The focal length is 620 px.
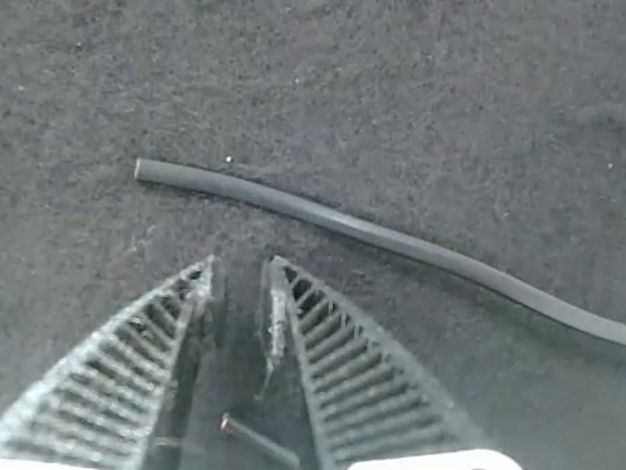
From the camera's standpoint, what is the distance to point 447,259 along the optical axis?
0.144 meters

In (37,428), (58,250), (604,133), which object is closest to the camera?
(37,428)

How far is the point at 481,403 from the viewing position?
0.484ft

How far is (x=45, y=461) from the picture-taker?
0.274ft

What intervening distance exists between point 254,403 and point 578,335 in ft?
0.252

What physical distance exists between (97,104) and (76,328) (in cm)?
4.9

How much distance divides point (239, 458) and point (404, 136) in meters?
0.081

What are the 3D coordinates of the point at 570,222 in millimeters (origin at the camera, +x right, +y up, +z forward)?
(60, 3, 151)

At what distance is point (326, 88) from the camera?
14.2 centimetres

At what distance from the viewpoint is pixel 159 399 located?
93 millimetres

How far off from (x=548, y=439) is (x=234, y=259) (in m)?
0.083

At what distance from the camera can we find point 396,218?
0.145 m

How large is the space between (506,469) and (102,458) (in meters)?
0.053

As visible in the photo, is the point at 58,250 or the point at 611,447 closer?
the point at 58,250

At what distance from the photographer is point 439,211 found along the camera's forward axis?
5.77 inches

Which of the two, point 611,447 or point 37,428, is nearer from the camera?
point 37,428

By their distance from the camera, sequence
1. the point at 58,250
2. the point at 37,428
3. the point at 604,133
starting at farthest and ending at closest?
the point at 604,133 → the point at 58,250 → the point at 37,428

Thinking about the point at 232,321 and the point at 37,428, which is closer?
the point at 37,428

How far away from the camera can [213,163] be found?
0.138m

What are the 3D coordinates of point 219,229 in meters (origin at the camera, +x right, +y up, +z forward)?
(-0.021, 0.001, 0.137)

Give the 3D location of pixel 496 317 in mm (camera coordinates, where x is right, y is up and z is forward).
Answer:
(42, -19, 147)

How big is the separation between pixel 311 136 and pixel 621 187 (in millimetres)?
75

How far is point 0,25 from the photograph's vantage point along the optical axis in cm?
13.1
